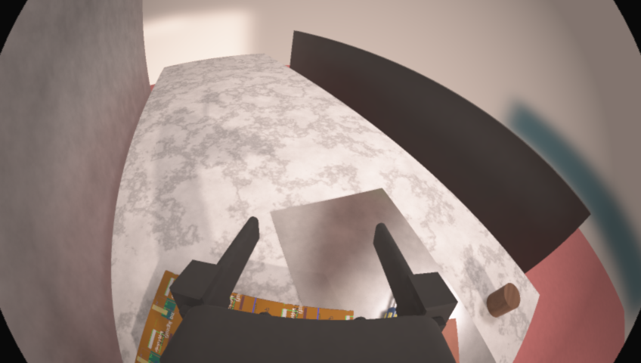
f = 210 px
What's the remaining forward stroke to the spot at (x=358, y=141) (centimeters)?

40.5 centimeters

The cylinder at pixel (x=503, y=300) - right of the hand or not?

yes

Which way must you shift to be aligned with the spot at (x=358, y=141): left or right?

right

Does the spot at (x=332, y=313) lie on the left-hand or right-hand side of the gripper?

right

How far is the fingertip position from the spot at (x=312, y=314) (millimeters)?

113 millimeters

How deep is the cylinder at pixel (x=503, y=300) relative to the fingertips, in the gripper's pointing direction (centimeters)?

1.3 centimeters

